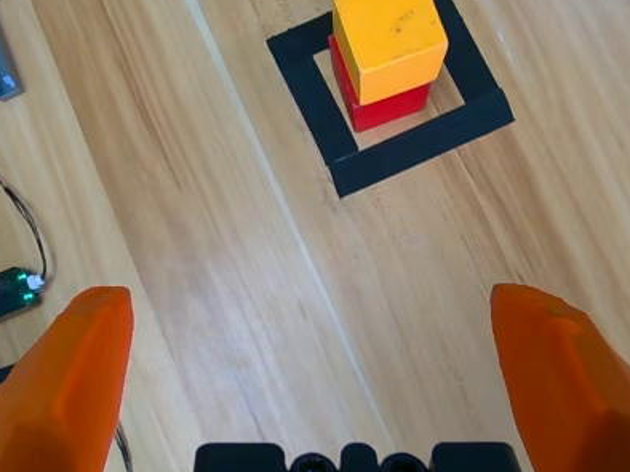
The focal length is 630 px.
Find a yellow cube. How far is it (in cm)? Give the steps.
Location: (389, 31)
Opposite edges: (342, 50), (438, 16)
Span in pixels = √((438 − 342)² + (50 − 16)²) = 102 px
Real span ≈ 4.3 cm
Distance from the camera = focal length × real span ÷ span in pixels = 630 × 4.3 ÷ 102 = 26.6 cm
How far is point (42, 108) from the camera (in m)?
0.369
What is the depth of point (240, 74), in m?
0.357
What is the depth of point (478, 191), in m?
0.334
